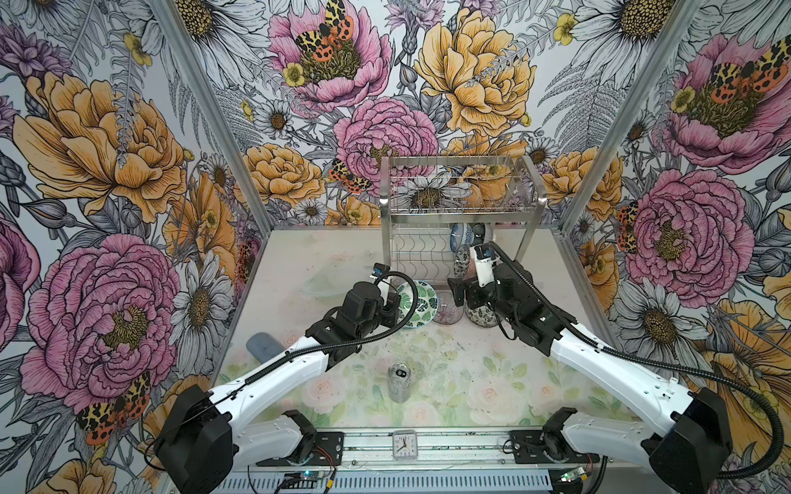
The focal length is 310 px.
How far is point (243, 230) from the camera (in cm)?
108.9
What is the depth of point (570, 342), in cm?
51.7
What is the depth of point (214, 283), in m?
0.919
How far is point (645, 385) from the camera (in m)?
0.447
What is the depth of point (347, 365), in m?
0.882
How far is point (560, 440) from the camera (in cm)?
66.0
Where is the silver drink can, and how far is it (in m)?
(399, 373), 0.728 m
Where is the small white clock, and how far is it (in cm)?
(404, 443), 74.3 cm
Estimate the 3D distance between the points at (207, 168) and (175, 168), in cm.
13.1
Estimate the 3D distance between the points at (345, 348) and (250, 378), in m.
0.166
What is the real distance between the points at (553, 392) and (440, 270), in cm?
47.3
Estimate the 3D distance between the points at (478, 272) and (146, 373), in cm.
75.3
